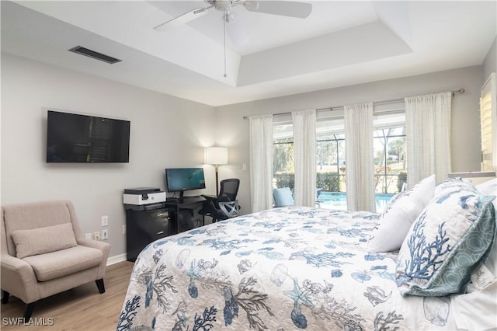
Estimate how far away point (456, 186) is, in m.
1.591
